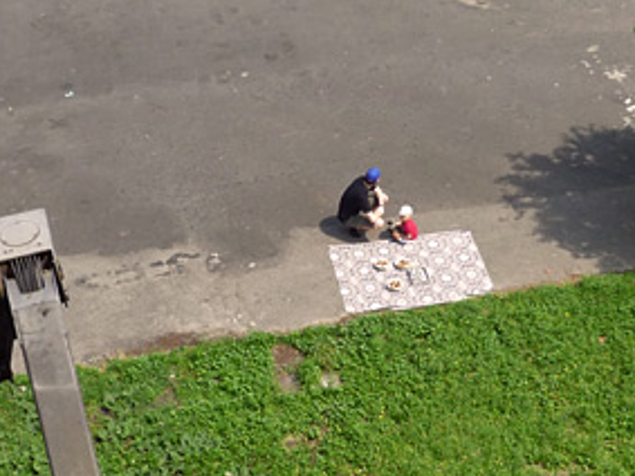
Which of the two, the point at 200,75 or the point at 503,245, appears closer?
the point at 503,245

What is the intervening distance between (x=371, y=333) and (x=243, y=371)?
159 cm

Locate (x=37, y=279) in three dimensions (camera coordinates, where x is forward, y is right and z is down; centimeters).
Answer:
(447, -129, 19)

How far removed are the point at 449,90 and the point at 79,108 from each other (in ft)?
18.7

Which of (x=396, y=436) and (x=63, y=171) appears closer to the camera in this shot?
(x=396, y=436)

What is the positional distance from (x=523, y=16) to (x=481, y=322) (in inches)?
281

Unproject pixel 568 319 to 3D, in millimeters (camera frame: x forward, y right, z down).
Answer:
(12006, 2929, 975)

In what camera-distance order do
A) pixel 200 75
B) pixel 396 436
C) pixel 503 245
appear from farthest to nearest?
1. pixel 200 75
2. pixel 503 245
3. pixel 396 436

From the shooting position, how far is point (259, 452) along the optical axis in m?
10.4

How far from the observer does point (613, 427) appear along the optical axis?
1075cm

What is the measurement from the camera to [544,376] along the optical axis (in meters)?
11.3

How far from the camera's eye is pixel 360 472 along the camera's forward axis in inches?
404

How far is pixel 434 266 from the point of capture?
1280 cm

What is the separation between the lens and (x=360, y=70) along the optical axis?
52.6ft

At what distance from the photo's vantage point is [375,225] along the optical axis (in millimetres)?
13098

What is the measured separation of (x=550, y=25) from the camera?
1697 centimetres

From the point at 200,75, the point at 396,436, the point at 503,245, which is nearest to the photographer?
the point at 396,436

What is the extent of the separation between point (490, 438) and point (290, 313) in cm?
290

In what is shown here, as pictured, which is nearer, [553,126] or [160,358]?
[160,358]

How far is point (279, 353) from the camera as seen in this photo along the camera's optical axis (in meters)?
11.6

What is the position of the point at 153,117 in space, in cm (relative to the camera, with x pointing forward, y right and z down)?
(1517, -251, -183)

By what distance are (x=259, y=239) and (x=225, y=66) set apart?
4139mm

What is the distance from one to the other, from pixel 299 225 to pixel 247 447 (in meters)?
3.88
